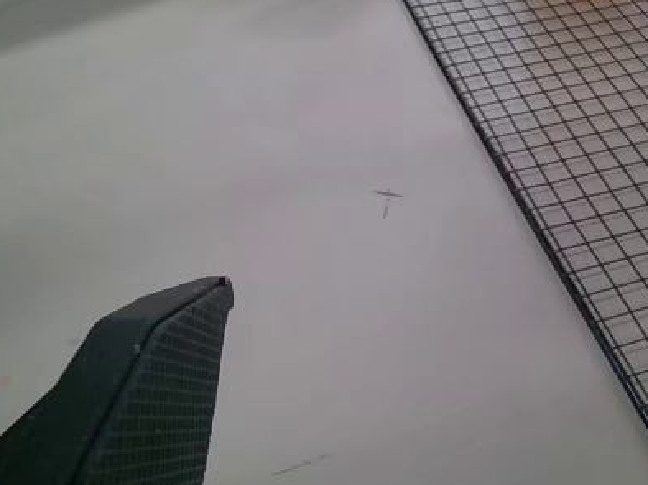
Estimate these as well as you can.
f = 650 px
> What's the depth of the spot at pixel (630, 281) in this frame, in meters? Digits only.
0.250
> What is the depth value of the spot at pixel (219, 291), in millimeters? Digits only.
97
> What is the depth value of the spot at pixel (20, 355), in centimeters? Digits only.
26.5
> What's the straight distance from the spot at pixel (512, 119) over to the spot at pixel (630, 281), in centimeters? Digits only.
10.8
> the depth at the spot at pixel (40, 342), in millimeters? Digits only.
269
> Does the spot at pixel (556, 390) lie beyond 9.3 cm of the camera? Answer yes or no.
yes
